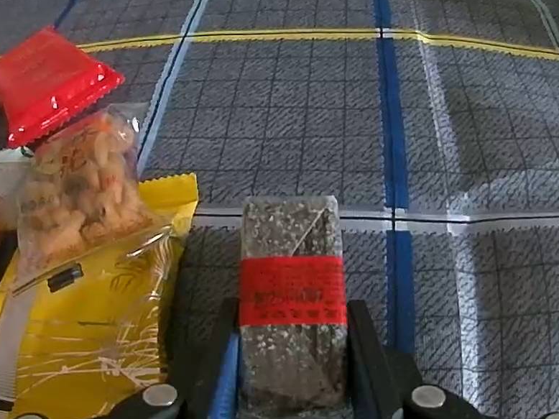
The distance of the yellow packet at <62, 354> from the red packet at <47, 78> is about 14.5cm.
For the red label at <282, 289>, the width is 1.7cm.
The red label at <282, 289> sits 10.7cm from the camera.
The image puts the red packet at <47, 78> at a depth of 19.2cm.
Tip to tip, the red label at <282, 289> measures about 2.6cm.
